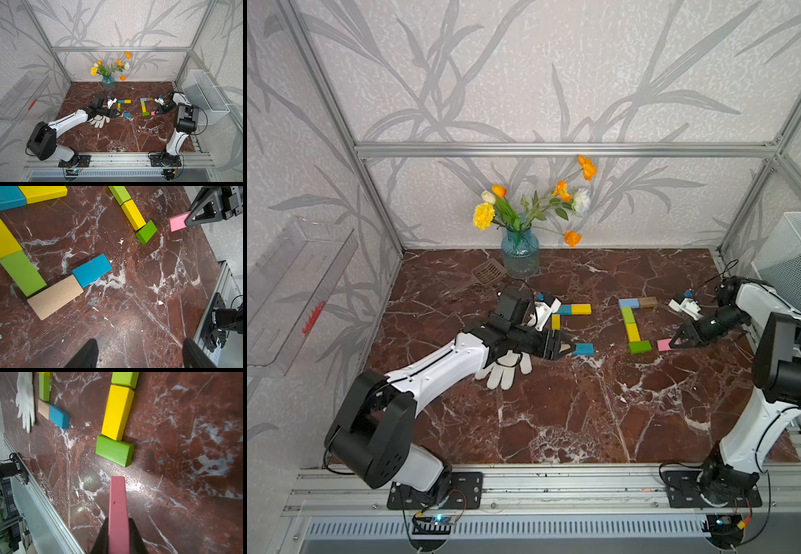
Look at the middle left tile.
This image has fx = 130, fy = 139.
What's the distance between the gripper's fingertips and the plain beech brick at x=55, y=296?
0.137 meters

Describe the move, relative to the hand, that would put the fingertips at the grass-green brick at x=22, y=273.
left 0.144 meters, up 0.015 meters and forward 0.077 meters

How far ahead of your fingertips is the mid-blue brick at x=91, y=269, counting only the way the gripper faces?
0.125 meters

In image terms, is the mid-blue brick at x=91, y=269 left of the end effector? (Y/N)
Y

